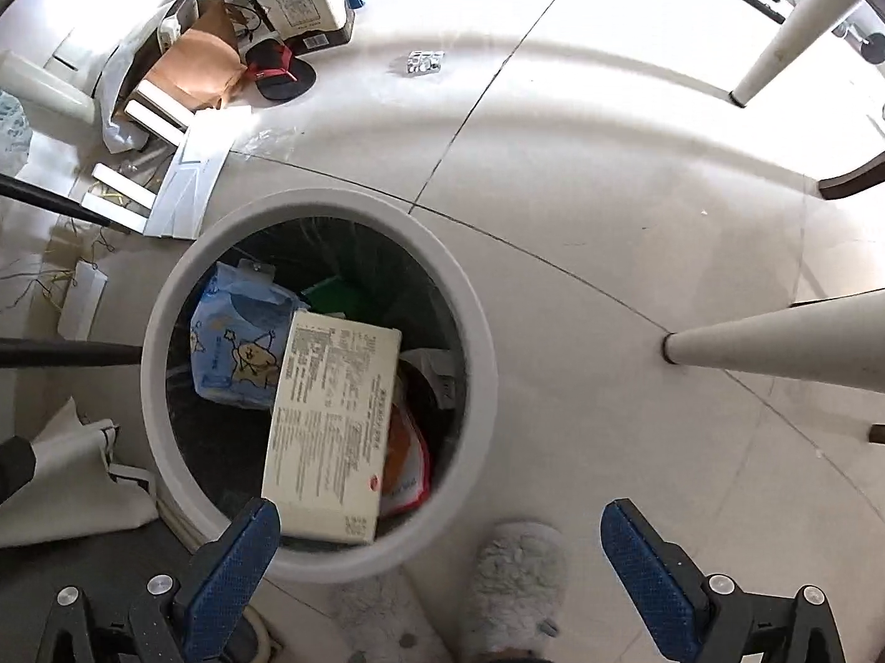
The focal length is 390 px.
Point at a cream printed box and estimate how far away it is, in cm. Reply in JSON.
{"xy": [334, 426], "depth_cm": 21.2}
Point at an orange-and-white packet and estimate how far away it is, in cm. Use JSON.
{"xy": [409, 461], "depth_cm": 23.4}
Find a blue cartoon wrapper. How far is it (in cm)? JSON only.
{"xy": [237, 348], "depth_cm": 23.0}
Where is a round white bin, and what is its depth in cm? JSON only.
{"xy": [474, 342], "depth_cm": 19.5}
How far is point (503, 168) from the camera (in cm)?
43.1
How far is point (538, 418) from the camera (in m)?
0.435
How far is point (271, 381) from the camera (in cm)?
24.6
